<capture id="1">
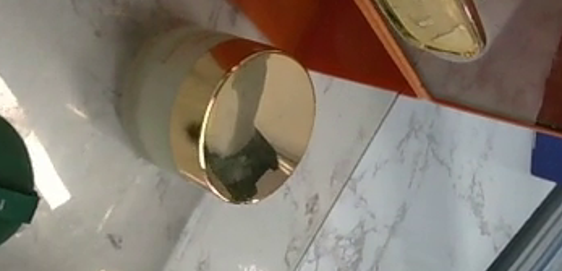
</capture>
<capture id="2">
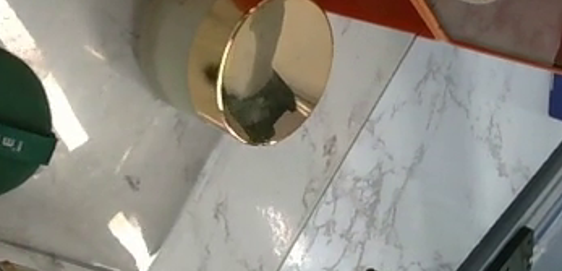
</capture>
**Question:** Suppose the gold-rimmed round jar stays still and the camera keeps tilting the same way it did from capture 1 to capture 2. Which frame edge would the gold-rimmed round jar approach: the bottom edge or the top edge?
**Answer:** The top edge.

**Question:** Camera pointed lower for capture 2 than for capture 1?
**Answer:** Yes.

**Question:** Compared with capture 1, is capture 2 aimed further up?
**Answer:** No.

